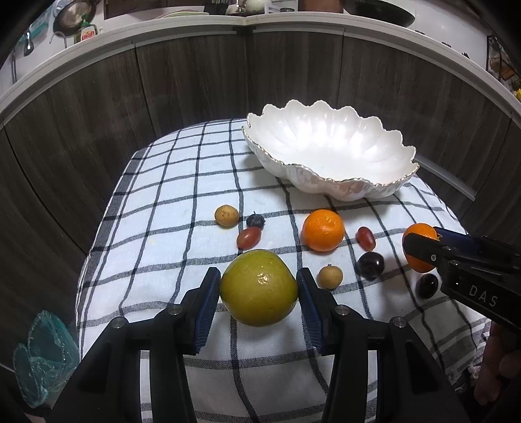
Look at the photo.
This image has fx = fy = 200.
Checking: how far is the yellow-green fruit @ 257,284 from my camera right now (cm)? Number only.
9.7
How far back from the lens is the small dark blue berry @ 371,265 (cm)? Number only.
16.8
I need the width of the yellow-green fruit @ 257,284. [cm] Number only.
3.9
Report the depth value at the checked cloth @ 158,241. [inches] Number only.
8.5
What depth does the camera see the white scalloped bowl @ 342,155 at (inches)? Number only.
12.9
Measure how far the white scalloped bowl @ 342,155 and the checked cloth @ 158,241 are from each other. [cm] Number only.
32.8
